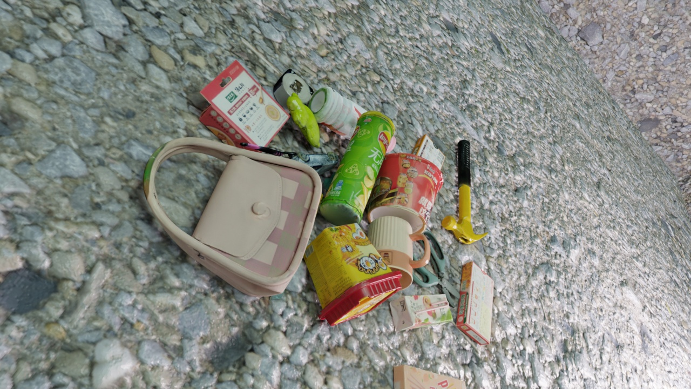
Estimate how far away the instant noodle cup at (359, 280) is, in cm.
75.8
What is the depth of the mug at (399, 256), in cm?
84.6
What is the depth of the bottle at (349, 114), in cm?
96.2
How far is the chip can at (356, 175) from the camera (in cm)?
85.0
